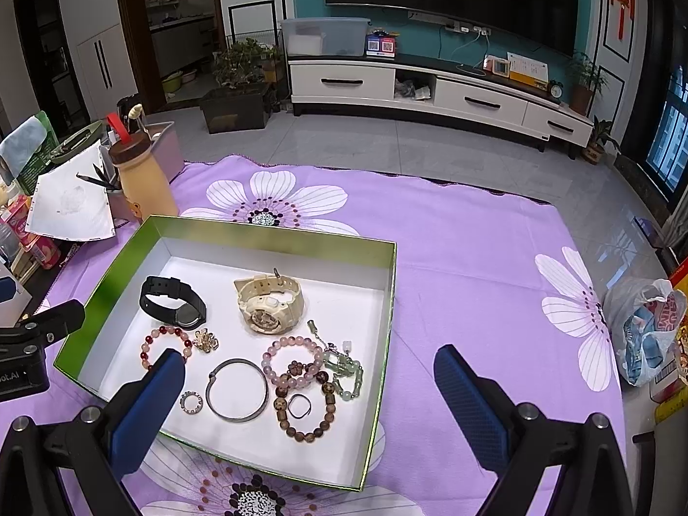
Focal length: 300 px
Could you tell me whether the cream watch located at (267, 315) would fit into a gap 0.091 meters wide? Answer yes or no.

Yes.

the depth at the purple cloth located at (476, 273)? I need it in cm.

32.7

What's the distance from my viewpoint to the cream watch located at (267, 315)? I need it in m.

0.275

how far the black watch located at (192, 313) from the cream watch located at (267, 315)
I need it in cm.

9.1

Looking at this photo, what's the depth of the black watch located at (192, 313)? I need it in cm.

30.1

